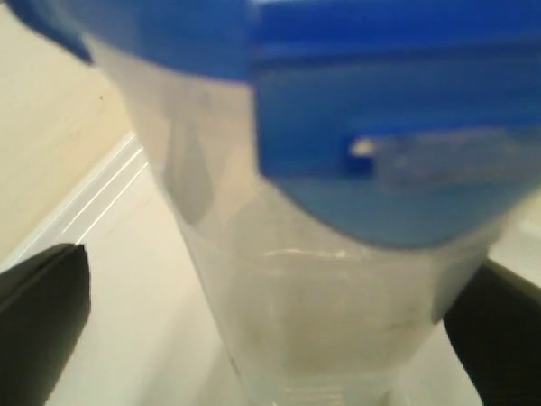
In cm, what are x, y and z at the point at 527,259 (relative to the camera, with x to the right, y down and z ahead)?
(11.7, 2.5, 20.5)

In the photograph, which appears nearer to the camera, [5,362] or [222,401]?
[5,362]

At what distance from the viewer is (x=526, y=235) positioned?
8.36 inches

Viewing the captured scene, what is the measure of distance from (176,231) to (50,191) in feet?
0.26

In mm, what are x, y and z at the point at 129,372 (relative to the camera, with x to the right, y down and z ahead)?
(-57, 69, 186)

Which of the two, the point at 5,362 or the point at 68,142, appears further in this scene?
the point at 68,142

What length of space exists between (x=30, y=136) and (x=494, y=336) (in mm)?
277

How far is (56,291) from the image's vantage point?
91 mm

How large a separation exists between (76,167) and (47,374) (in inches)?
7.56

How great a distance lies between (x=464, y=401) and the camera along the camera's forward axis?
172mm

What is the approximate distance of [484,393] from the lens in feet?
0.31

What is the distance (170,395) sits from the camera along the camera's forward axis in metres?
0.18

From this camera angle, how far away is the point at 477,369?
96mm

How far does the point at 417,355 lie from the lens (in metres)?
0.18

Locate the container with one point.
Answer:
(328, 327)

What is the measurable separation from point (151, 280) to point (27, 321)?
0.13 m

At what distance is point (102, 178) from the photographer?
0.25 metres

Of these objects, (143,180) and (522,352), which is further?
(143,180)

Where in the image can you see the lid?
(392,102)
